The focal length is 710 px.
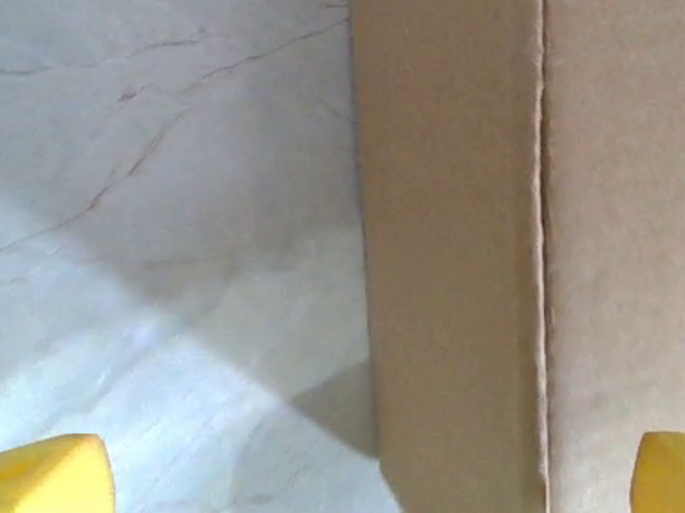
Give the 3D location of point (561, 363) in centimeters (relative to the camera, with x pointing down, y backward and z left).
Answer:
(1.5, -10.1, -3.1)

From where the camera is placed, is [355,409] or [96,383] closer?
[96,383]

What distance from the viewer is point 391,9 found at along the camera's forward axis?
0.115 metres

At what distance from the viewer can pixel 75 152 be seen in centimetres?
11.4

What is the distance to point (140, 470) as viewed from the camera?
131 mm

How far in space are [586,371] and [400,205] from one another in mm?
41

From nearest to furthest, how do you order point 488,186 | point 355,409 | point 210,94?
point 488,186
point 210,94
point 355,409

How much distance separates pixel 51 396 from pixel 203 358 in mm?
26

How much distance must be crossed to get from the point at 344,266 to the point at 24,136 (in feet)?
0.202

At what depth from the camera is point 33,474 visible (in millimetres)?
80

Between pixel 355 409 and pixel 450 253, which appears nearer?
pixel 450 253

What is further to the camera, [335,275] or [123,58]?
[335,275]

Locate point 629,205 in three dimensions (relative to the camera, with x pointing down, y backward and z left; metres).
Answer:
(-0.007, -0.101, -0.041)

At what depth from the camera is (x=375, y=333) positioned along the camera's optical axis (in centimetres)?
14.4

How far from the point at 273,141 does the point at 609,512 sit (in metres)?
0.083

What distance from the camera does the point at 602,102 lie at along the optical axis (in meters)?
0.095

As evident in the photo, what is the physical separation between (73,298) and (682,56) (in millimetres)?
102

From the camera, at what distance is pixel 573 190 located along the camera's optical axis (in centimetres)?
9.6

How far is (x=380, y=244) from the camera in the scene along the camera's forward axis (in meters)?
0.135

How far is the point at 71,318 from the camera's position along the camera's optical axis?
0.392ft

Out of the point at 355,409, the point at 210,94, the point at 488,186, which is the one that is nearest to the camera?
the point at 488,186

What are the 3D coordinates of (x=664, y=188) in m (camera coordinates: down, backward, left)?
(-0.010, -0.103, -0.048)

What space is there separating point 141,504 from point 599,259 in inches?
3.58
